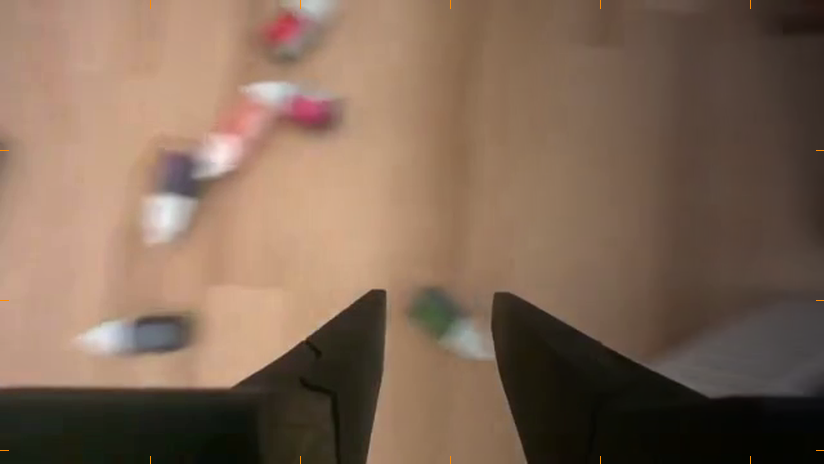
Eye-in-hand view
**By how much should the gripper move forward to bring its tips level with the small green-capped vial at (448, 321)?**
I'd say 9.1 cm.

